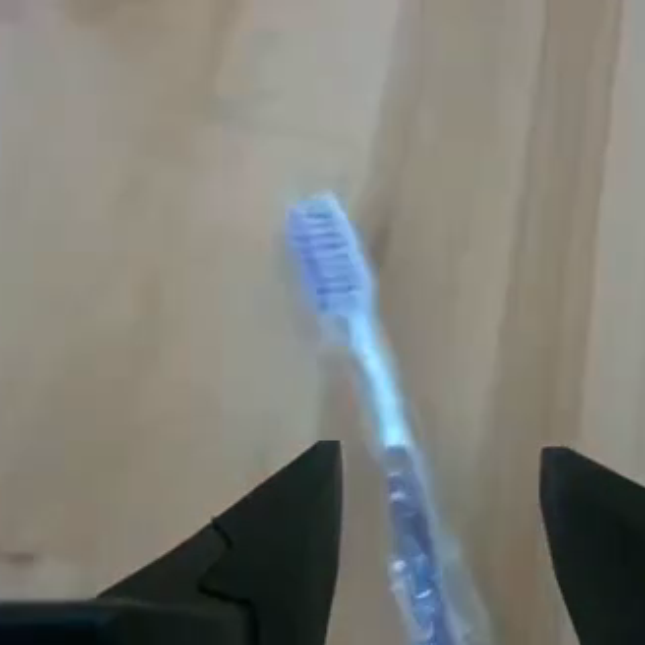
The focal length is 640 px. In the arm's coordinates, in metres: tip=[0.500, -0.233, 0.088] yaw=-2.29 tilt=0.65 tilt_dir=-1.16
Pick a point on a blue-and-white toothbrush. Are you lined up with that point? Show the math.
Blue-and-white toothbrush: pixel (447, 622)
Where the gripper would land if lowered vertically: (360, 482)
Gap right in the picture ≈ 0.023 m
Gap up in the picture ≈ -0.033 m
Picture right, in the arm's axes = (cos(yaw), sin(yaw)) = (cos(-2.29), sin(-2.29)) = (-0.659, -0.752)
Picture up, in the arm's axes = (-sin(yaw), cos(yaw)) = (0.752, -0.659)
Move = gap right × picture right + gap up × picture up = 0.023 × (-0.659, -0.752) + (-0.033) × (0.752, -0.659) = (-0.040, 0.004) m
Goal = tip + move = (0.500, -0.233) + (-0.040, 0.004) = (0.460, -0.229) m
Length of the move = √((-0.040)² + 0.004²) = 0.040 m
Lined up (within 0.02 m)? 0.040 ≥ 0.02, so no
